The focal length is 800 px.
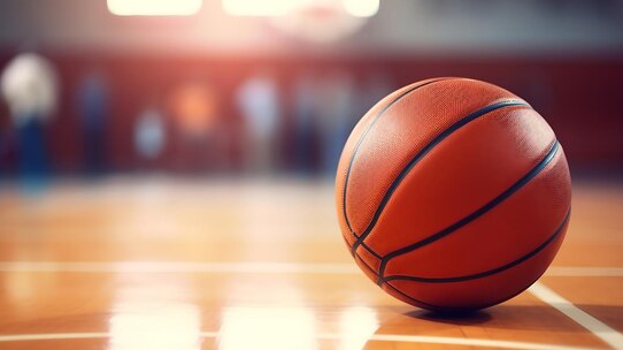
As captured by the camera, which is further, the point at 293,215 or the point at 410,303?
the point at 293,215

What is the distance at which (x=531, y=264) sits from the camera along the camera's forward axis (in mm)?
1911

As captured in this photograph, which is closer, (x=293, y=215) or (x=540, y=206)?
(x=540, y=206)

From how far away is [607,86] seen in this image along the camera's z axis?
485 inches

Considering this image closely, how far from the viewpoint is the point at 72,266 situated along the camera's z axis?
294 centimetres

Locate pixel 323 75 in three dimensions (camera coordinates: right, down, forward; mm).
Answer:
(189, -1557, 12474)

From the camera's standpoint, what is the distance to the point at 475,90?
2.00m

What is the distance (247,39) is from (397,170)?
10.3 metres

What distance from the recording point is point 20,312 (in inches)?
81.9

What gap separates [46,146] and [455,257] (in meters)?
11.4

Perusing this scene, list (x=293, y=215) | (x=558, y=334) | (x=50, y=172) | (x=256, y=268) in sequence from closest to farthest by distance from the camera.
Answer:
(x=558, y=334)
(x=256, y=268)
(x=293, y=215)
(x=50, y=172)

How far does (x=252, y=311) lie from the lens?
210 cm

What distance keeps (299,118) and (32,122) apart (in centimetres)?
534

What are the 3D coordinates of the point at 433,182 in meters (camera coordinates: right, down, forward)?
(0.28, 0.02, 1.85)

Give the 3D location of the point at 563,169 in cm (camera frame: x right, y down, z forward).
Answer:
(63, -1, 198)

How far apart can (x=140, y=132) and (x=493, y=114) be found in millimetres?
11028

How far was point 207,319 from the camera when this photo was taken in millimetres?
1996

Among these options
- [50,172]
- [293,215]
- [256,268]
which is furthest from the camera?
[50,172]

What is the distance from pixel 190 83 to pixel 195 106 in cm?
37

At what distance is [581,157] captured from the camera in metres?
12.5

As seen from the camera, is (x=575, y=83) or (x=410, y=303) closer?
(x=410, y=303)

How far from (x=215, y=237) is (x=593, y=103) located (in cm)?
991

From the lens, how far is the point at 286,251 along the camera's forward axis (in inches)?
134
